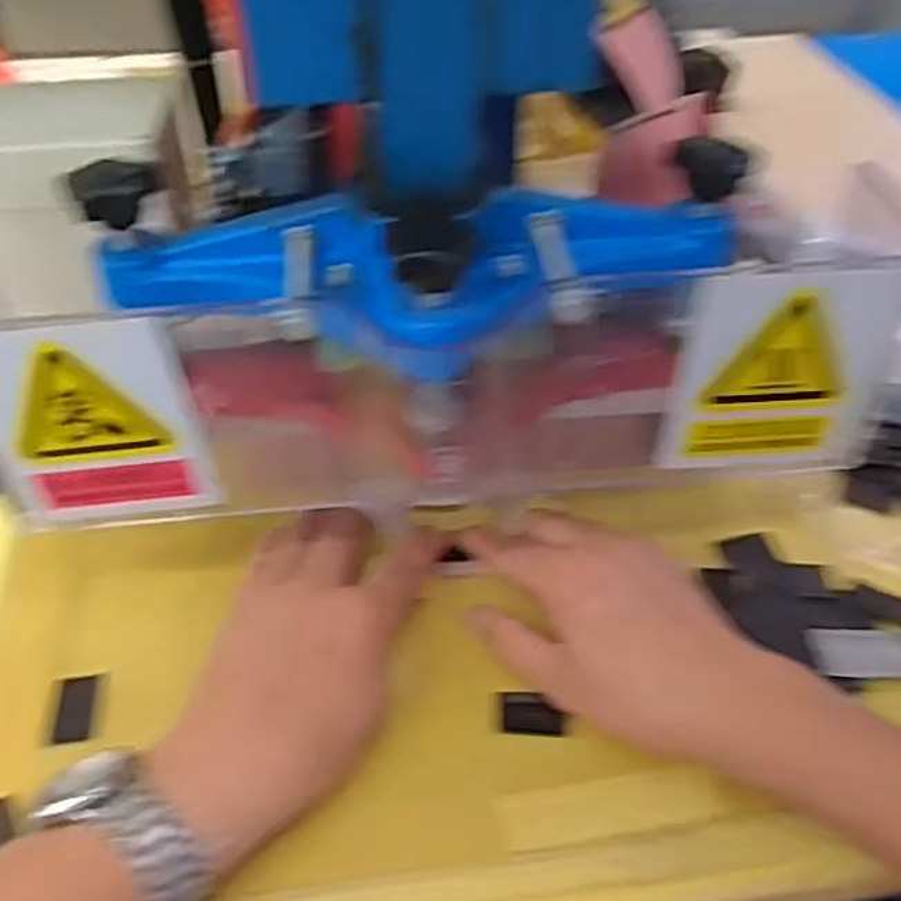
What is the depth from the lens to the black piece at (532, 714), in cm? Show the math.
Edge pixels: (498, 712), (566, 717)
Physical span parallel to the image plane ~ 3.2 cm
Apparent span = sqrt((566 - 498)**2 + (717 - 712)**2) = 68 px
Focal length ~ 840 px
Depth = focal length * physical span / apparent span = 840 * 3.2 / 68 = 39.5 cm
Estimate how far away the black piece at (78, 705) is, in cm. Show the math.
Edge pixels: (80, 676), (69, 744)
Physical span parallel to the image plane ~ 3.3 cm
Apparent span = sqrt((80 - 69)**2 + (744 - 676)**2) = 69 px
Depth = focal length * physical span / apparent span = 840 * 3.3 / 69 = 40.2 cm
